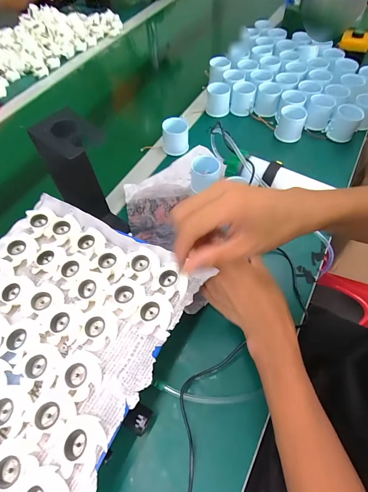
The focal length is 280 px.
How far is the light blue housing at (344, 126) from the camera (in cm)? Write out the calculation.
Edges: (354, 104), (335, 142)
Actual span ≈ 8.8 cm
Span in pixels = √((354 - 335)² + (142 - 104)²) = 42 px
Depth = focal length × actual span / span in pixels = 280 × 8.8 / 42 = 58.7 cm
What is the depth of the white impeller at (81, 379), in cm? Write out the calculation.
Edges: (93, 354), (66, 393)
Actual span ≈ 4.7 cm
Span in pixels = √((93 - 66)² + (393 - 354)²) = 47 px
Depth = focal length × actual span / span in pixels = 280 × 4.7 / 47 = 28.0 cm
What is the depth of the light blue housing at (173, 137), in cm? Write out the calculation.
Edges: (175, 117), (175, 157)
Actual span ≈ 8.2 cm
Span in pixels = 157 - 117 = 40 px
Depth = focal length × actual span / span in pixels = 280 × 8.2 / 40 = 57.4 cm
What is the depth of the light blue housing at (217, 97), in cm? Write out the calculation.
Edges: (217, 81), (217, 118)
Actual span ≈ 8.4 cm
Span in pixels = 118 - 81 = 37 px
Depth = focal length × actual span / span in pixels = 280 × 8.4 / 37 = 63.6 cm
